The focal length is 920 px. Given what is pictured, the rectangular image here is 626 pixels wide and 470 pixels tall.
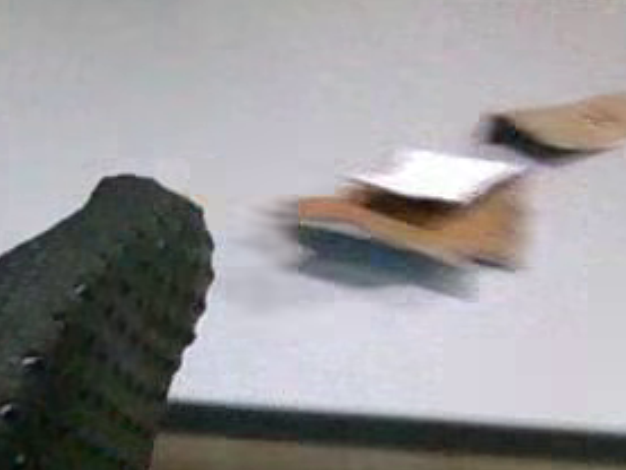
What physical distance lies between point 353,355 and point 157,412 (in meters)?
0.245

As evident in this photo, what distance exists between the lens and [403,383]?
32.2cm

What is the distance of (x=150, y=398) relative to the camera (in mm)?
90

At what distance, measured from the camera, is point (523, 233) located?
0.411 meters

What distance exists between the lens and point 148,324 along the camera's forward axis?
0.088 metres

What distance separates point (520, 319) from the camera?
356 mm

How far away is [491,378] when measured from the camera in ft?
1.062

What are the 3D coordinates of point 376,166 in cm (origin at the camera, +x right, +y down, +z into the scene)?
(3.4, -3.7, 48.1)

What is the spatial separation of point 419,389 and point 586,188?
198 millimetres

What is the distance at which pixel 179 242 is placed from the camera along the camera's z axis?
0.096 m

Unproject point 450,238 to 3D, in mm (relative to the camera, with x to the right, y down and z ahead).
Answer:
(60, 1, 392)

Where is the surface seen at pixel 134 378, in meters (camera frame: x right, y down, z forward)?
(-0.016, 0.013, 0.086)

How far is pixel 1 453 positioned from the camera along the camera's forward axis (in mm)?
65

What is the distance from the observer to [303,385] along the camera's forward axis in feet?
1.047
